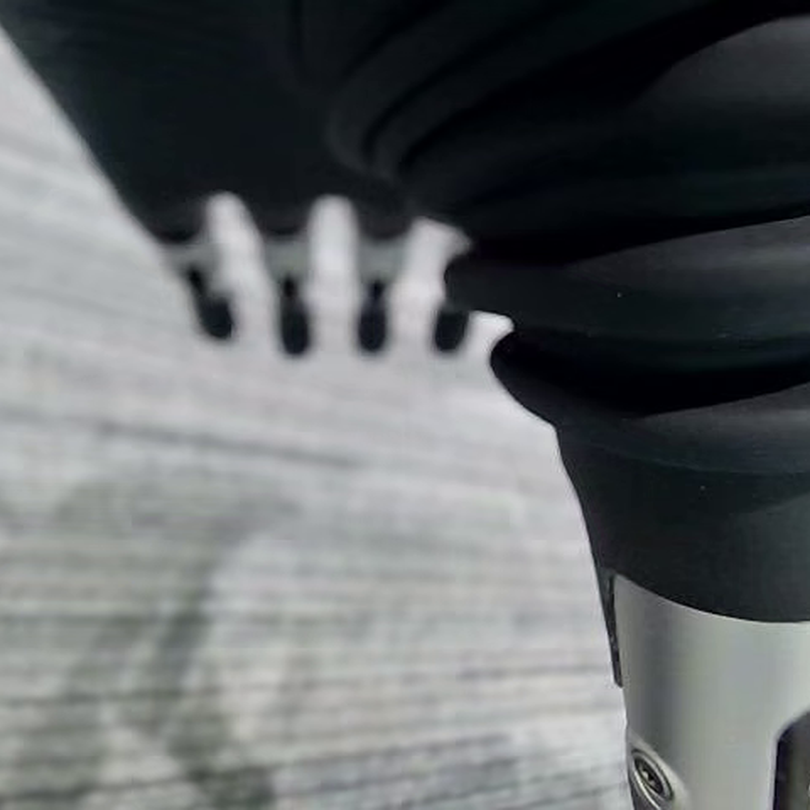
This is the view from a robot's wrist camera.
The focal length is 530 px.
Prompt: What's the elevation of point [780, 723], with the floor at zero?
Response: 199 mm

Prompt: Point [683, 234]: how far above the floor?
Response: 236 mm

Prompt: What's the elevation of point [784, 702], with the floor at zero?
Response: 202 mm

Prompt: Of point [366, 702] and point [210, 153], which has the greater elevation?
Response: point [210, 153]

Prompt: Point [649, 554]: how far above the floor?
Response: 203 mm

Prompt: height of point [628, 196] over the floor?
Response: 235 mm

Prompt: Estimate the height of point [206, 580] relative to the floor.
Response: 0 mm

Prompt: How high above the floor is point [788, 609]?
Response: 213 mm

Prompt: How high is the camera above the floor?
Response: 254 mm

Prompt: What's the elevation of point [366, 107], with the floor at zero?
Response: 221 mm

